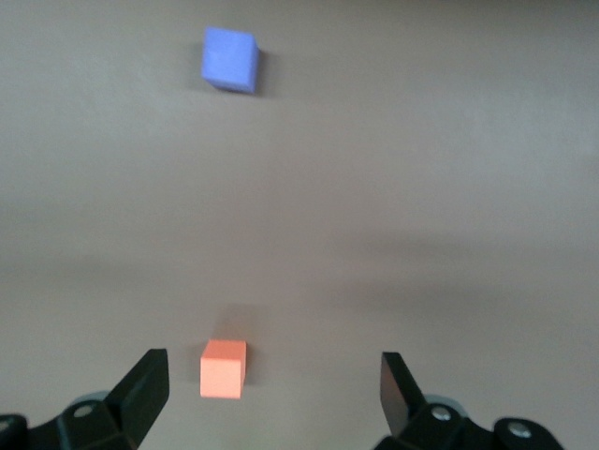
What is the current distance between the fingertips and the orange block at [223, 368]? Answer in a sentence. Measured at the fingertips, my distance to the orange block at [223, 368] is 421 millimetres.
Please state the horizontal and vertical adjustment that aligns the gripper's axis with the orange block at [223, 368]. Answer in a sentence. The in-plane displacement from the gripper axis to the orange block at [223, 368] amounts to 104 millimetres to the left and 196 millimetres down.
